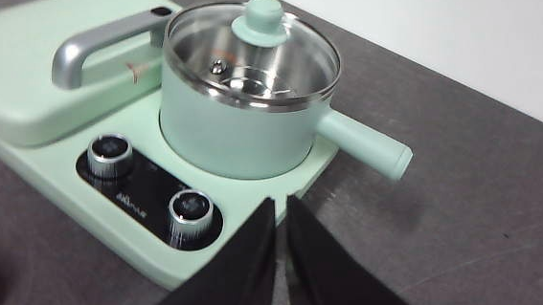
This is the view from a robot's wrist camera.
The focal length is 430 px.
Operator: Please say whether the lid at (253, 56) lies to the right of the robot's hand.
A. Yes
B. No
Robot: B
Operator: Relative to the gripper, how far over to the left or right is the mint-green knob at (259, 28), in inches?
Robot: left 0.7 in
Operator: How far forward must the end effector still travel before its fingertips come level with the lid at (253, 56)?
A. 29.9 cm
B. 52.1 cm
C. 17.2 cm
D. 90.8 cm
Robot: A
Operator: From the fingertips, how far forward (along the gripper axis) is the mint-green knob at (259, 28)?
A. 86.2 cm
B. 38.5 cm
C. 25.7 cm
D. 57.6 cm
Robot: C
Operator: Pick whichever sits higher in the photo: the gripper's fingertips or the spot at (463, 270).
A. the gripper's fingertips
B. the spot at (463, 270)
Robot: A
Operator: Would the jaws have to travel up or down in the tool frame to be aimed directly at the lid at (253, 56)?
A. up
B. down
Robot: B
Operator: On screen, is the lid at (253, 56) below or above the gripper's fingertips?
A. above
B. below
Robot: A
